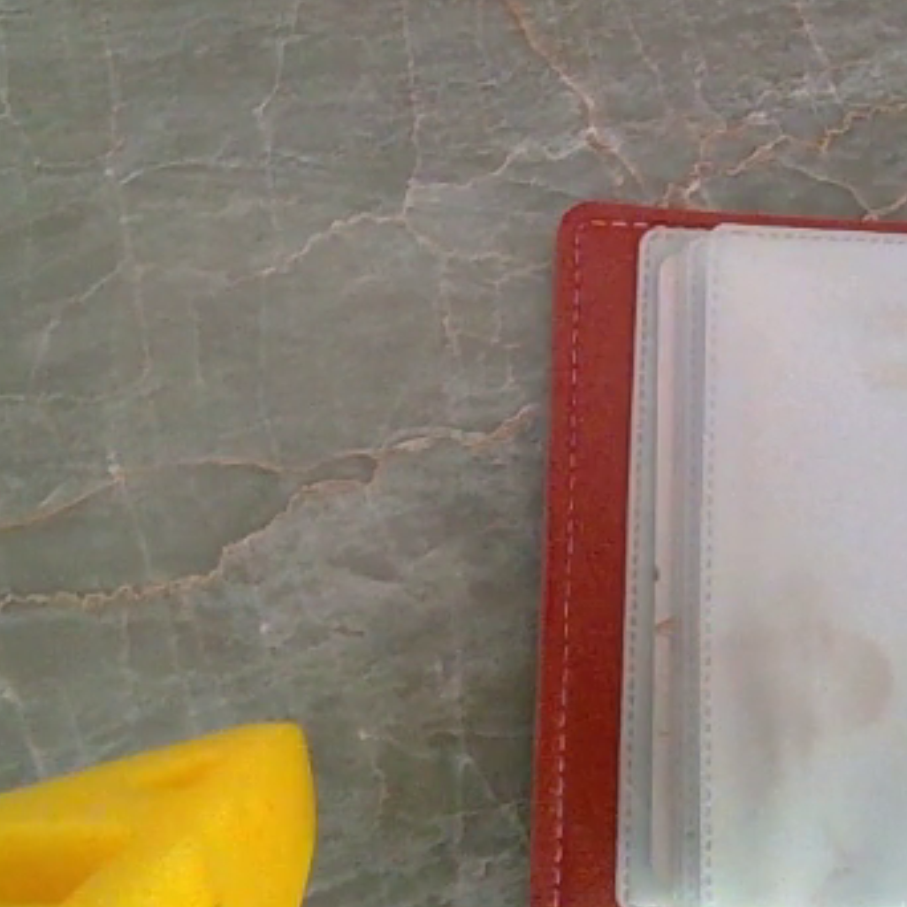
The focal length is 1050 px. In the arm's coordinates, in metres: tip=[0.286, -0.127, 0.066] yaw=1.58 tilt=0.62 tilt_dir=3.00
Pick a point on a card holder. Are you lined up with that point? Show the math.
Card holder: at (598, 595)
Spot straight below the gripper: (582, 669)
Offset right in the image ≈ 0.002 m
Offset up in the image ≈ 0.010 m
Image right, in the arm's axes = (cos(yaw), sin(yaw)) = (cos(1.58), sin(1.58)) = (-0.009, 1.000)
Image up, in the arm's axes = (-sin(yaw), cos(yaw)) = (-1.000, -0.009)
Move = offset right * image right + offset up * image up = 0.002 * (-0.009, 1.000) + 0.010 * (-1.000, -0.009) = (-0.010, 0.002) m
New position = tip + move = (0.286, -0.127) + (-0.010, 0.002) = (0.276, -0.125) m
Length of the move = sqrt((-0.010)^2 + 0.002^2) = 0.010 m
Lined up (within 0.02 m)? 0.010 < 0.02, so yes
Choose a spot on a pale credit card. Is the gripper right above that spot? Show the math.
Pale credit card: at (881, 521)
Spot straight below the gripper: (582, 669)
Offset right in the image ≈ 0.040 m
Offset up in the image ≈ 0.021 m
Image right, in the arm's axes = (cos(yaw), sin(yaw)) = (cos(1.58), sin(1.58)) = (-0.009, 1.000)
Image up, in the arm's axes = (-sin(yaw), cos(yaw)) = (-1.000, -0.009)
Move = offset right * image right + offset up * image up = 0.040 * (-0.009, 1.000) + 0.021 * (-1.000, -0.009) = (-0.021, 0.040) m
New position = tip + move = (0.286, -0.127) + (-0.021, 0.040) = (0.265, -0.087) m
Length of the move = sqrt((-0.021)^2 + 0.040^2) = 0.045 m
Lined up (within 0.02 m)? 0.045 >= 0.02, so no
